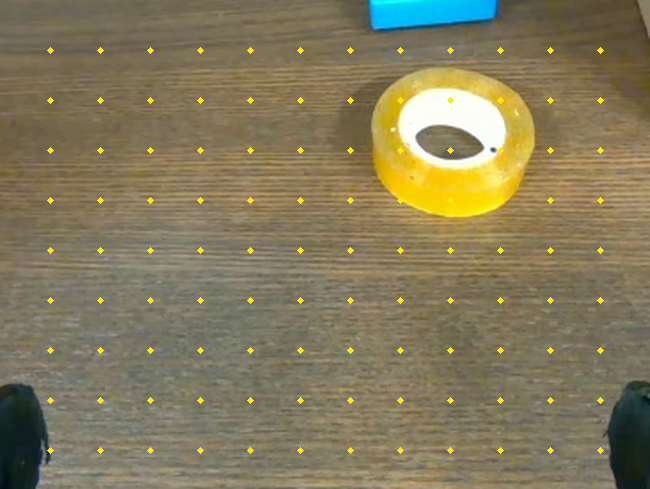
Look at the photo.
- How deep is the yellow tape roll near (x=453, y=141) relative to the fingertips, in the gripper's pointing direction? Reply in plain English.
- Projected onto the approach axis, the distance from the fingertips to the yellow tape roll near (x=453, y=141) comes to 14.0 cm.
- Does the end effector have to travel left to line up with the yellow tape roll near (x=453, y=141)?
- nope
